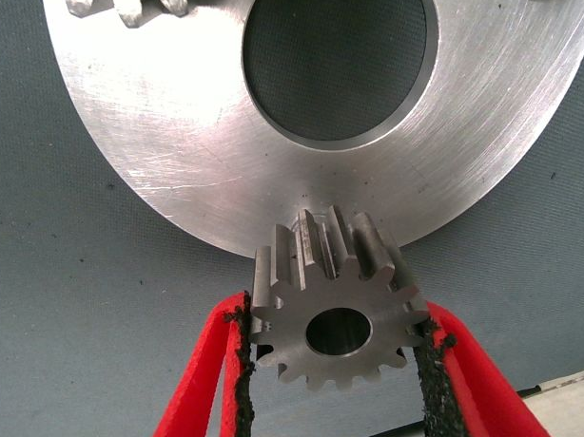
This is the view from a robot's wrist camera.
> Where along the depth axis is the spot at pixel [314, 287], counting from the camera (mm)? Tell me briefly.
Seen from the camera, the spot at pixel [314, 287] lies at a depth of 77 mm.
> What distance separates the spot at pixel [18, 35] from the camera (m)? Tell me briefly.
The distance from the camera to the spot at pixel [18, 35] is 0.087 m.
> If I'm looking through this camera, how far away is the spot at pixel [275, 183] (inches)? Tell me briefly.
The spot at pixel [275, 183] lies at roughly 4.3 in from the camera.
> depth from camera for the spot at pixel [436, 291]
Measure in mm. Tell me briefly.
The camera sees the spot at pixel [436, 291] at a depth of 158 mm.
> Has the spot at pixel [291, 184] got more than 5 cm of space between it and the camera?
Yes
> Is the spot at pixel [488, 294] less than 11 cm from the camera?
No
